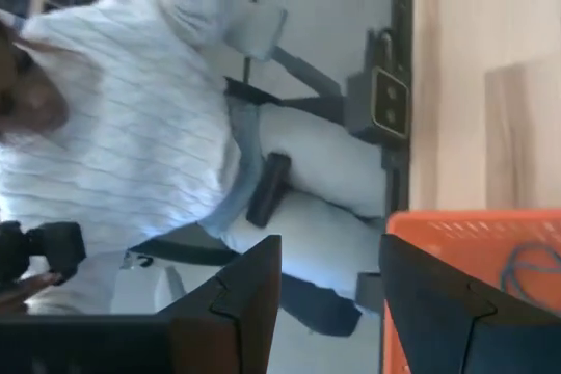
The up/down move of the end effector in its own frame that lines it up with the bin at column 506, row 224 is 2.1cm down.
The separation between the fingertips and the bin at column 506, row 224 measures 11.2cm.
